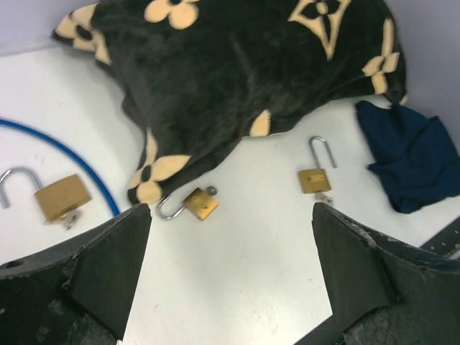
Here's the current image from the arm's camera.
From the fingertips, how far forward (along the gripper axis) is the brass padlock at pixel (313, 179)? 256 millimeters
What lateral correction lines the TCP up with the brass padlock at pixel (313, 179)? 159 millimeters to the right
